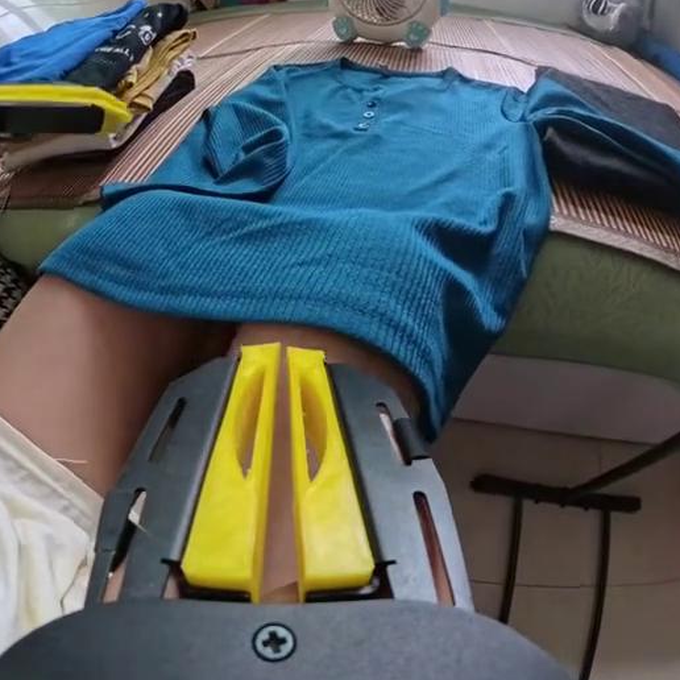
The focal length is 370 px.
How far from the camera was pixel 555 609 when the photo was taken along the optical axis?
1.666ft

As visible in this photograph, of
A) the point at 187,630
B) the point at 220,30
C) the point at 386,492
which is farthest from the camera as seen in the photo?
the point at 220,30

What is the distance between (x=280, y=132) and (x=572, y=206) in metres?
0.350

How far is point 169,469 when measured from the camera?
0.070 metres

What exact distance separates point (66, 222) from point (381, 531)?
1.893 ft

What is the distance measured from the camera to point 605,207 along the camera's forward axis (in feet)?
1.144

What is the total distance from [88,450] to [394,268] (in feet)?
0.810

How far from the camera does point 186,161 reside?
42.4 centimetres

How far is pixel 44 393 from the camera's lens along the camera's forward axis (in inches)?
8.14

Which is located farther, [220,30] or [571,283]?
[220,30]

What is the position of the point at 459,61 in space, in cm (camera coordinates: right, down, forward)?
(26.2, -57.0, 62.8)

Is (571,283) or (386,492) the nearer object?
(386,492)

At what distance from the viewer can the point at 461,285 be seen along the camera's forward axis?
26.7 centimetres

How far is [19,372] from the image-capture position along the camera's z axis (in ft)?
0.678

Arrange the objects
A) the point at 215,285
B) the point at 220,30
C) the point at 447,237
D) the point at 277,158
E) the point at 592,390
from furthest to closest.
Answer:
the point at 220,30, the point at 592,390, the point at 277,158, the point at 447,237, the point at 215,285

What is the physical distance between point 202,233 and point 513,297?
271 mm

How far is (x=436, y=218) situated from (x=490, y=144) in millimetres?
224

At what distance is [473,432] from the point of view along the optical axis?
0.704 meters

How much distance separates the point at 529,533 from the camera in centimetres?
59.3

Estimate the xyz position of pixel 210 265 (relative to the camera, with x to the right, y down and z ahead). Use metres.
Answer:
(-0.086, -0.051, 0.235)

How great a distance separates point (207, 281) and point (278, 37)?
977mm

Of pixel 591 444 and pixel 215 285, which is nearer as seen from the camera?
pixel 215 285

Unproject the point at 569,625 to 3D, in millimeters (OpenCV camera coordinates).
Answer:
(451, 509, 486)
